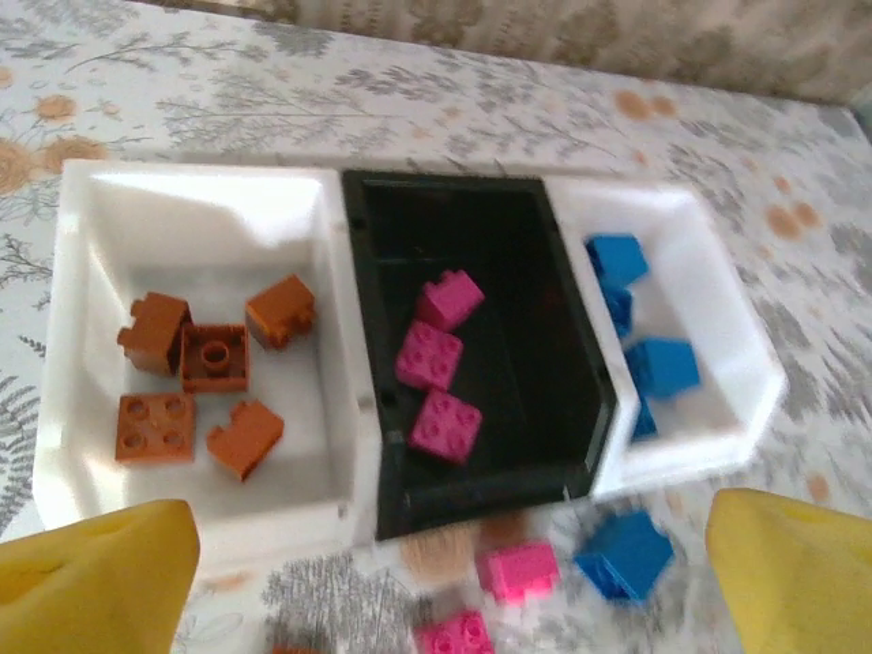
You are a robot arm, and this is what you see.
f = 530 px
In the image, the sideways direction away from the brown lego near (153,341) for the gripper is right.
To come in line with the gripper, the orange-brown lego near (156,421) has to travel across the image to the right.
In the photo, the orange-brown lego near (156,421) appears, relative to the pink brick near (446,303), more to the left.
